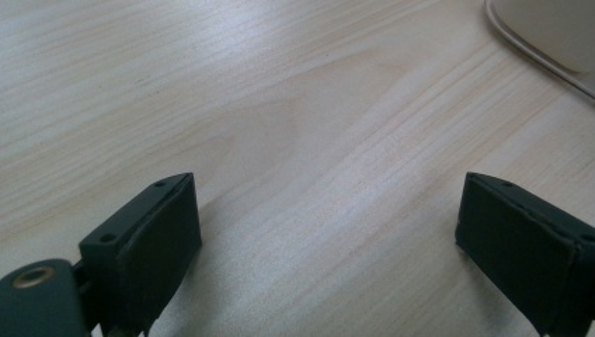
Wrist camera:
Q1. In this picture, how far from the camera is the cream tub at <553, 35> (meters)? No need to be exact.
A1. 0.16 meters

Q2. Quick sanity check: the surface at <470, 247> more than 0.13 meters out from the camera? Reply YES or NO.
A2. NO

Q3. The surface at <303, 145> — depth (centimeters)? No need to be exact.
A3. 14 centimeters

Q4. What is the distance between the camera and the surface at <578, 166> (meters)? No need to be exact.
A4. 0.14 meters

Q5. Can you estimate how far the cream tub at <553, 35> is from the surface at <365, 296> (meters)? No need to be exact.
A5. 0.17 meters

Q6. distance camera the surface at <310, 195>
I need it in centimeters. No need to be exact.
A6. 13 centimeters

